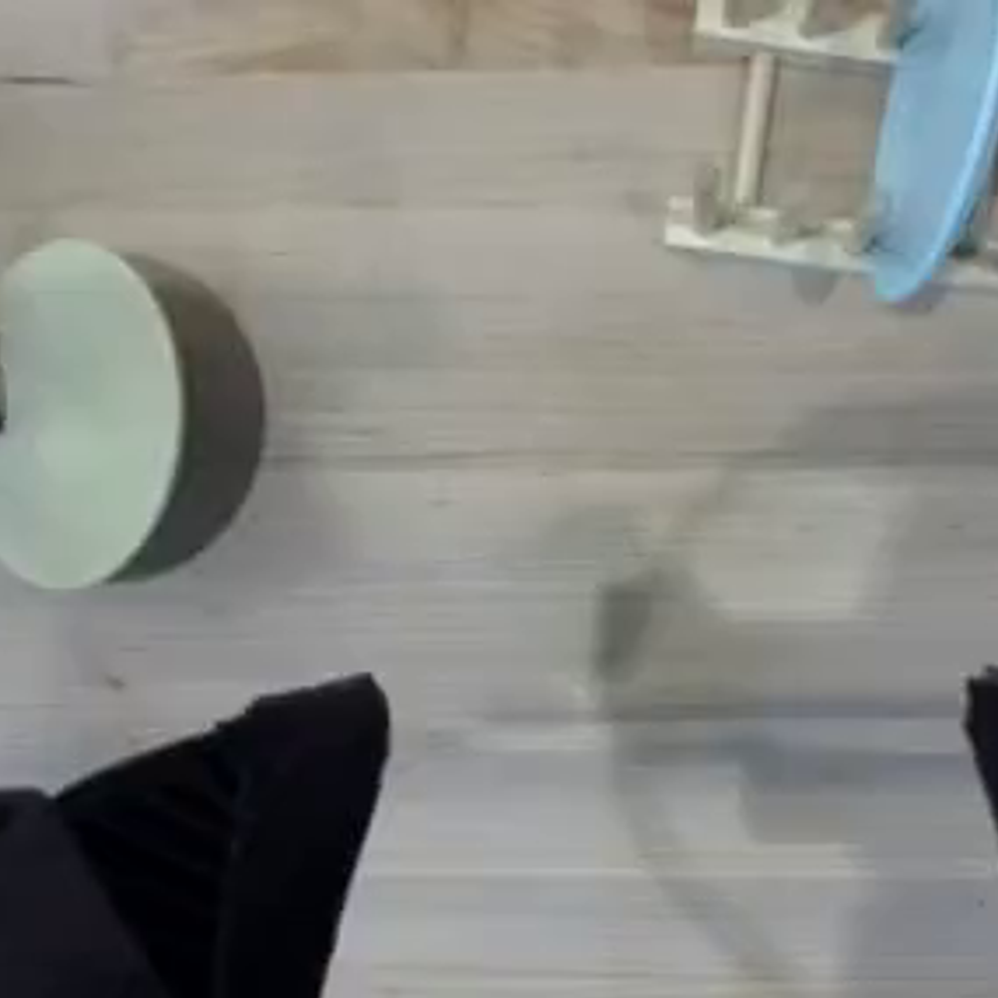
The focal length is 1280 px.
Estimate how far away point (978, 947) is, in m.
0.46
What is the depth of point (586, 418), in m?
0.45
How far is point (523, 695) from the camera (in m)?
0.46
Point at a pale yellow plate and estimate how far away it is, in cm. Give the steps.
Position in the image: (71, 477)
Opposite edges: (51, 588), (97, 248)
Size in pixels = √((97 − 51)² + (588 − 248)²) = 343 px
Actual size ≈ 11.6 cm
Distance from the camera = focal length × actual size ÷ size in pixels = 1280 × 11.6 ÷ 343 = 43.3 cm
